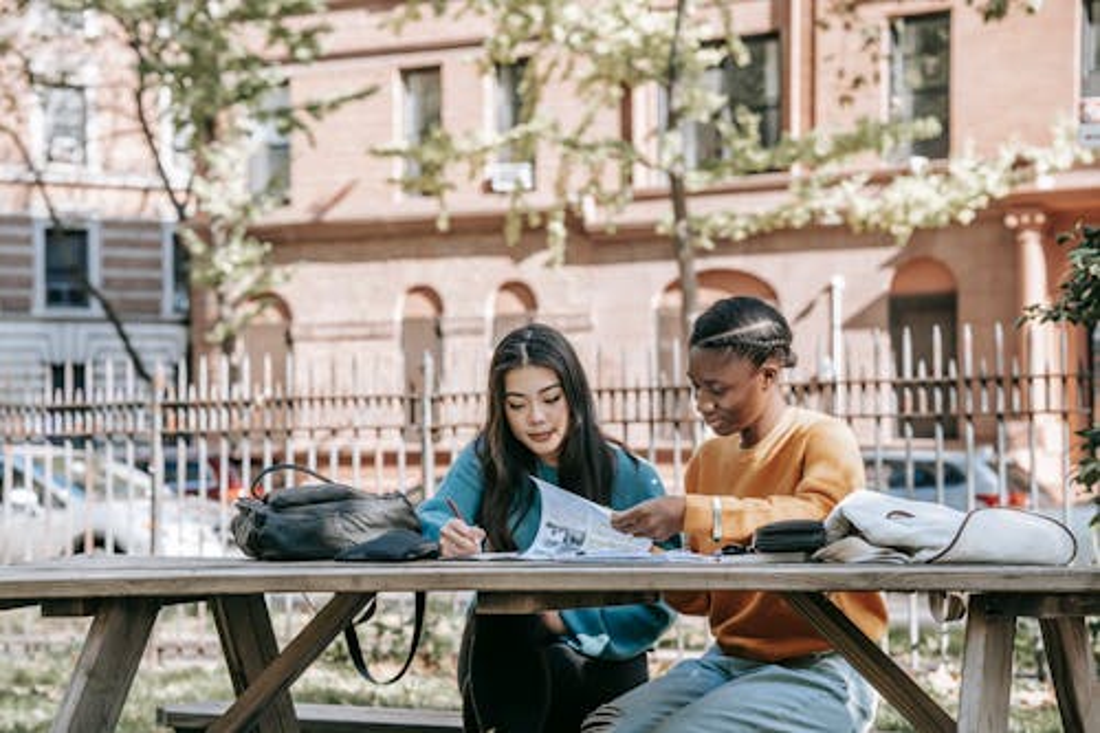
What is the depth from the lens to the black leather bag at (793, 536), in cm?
410.2
